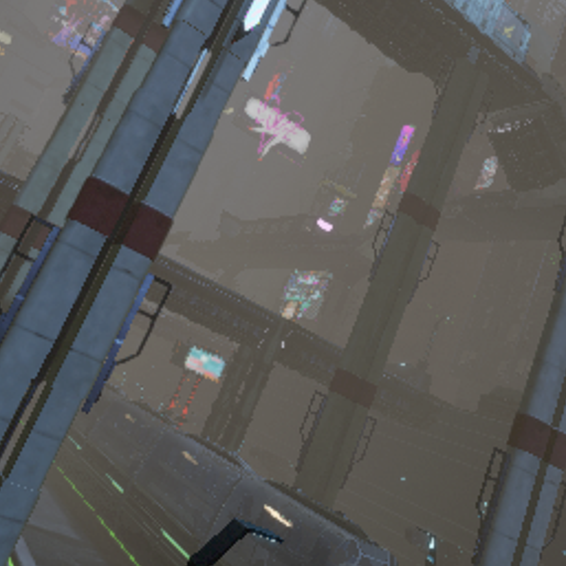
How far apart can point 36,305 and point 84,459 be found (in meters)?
26.6

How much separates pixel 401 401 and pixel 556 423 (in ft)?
65.7

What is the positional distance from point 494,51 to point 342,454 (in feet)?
76.2

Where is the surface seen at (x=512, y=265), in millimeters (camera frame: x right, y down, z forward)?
(19146, -1791, 59107)

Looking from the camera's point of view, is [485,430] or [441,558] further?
[485,430]

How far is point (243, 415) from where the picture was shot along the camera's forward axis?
125ft

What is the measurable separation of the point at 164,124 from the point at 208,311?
21582mm

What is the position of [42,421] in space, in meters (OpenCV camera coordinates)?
(-5.15, 2.88, 15.59)

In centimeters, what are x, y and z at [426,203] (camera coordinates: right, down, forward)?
(707, -408, 3452)

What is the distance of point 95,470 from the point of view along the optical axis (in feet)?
124

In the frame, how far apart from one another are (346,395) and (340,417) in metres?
0.99

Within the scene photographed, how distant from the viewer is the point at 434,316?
223ft

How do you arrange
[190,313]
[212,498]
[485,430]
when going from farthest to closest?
[485,430] > [190,313] > [212,498]

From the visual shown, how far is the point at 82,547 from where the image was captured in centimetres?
3244

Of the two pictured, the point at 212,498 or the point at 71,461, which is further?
the point at 71,461

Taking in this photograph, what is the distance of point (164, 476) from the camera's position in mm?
34089

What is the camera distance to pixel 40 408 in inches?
615

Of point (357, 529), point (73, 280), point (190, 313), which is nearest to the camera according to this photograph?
point (73, 280)

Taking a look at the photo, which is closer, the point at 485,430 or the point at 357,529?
the point at 357,529

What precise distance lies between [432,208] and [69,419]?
22.9 metres

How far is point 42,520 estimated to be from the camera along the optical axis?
3377cm

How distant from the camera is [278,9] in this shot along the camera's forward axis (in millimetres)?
18248

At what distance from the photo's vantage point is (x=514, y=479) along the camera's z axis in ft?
74.3
